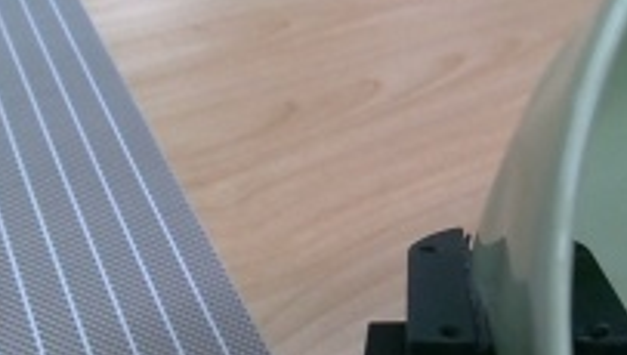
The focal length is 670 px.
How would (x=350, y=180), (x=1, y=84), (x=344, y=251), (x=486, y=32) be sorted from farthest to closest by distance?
(x=486, y=32) > (x=1, y=84) > (x=350, y=180) > (x=344, y=251)

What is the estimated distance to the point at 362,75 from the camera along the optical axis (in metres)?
0.331

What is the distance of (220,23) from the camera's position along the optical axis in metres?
0.363

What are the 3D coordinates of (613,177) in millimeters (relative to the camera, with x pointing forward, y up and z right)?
(130, 0, 61)

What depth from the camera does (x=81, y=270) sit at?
25.1cm

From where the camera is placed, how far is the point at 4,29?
0.359m

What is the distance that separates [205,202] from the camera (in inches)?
10.76

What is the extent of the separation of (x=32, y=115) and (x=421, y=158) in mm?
166

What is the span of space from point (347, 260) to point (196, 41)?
15.6 cm

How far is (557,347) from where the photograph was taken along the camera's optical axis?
0.222 feet

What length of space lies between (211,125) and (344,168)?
0.207ft

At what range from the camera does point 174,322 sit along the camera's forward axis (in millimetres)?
233

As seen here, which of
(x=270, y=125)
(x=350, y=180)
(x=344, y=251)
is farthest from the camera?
(x=270, y=125)

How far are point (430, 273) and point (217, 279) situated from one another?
163mm

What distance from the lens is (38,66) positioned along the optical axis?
337 millimetres

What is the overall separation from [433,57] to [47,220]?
0.627 feet

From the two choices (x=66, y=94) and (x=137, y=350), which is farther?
(x=66, y=94)

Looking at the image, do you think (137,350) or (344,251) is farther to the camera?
(344,251)

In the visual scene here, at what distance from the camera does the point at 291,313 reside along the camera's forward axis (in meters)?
0.234

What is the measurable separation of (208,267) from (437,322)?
0.179 metres

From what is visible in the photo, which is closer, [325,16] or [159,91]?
[159,91]

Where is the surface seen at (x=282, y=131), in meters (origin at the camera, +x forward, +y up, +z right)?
(0.302, 0.020, -0.012)

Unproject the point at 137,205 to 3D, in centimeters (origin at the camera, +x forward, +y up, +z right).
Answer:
(27.3, -1.2, -6.6)
